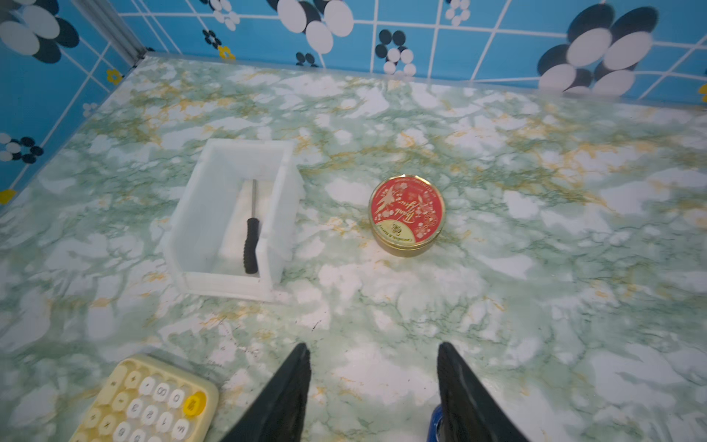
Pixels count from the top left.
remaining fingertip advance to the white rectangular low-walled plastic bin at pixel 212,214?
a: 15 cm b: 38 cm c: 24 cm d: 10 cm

c

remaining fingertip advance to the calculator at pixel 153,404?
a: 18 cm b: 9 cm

b

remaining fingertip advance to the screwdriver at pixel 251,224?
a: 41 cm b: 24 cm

b

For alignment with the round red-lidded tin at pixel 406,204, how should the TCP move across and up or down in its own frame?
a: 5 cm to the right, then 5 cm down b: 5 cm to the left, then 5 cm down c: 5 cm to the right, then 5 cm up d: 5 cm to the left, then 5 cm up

a

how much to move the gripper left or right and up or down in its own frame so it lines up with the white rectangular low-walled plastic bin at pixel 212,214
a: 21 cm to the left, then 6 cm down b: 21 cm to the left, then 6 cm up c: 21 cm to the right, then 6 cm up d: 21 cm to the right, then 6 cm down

a

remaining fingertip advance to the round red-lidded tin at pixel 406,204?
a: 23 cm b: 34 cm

a

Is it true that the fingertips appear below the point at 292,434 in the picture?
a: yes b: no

b

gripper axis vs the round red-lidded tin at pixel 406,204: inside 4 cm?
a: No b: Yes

a

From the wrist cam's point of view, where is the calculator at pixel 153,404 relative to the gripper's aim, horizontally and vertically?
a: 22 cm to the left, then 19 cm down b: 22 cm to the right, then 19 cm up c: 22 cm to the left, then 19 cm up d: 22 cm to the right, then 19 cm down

a

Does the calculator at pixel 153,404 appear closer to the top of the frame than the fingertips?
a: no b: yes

a

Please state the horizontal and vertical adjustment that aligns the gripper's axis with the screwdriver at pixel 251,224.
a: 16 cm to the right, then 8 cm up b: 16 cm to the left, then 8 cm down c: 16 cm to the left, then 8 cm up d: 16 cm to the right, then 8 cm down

b

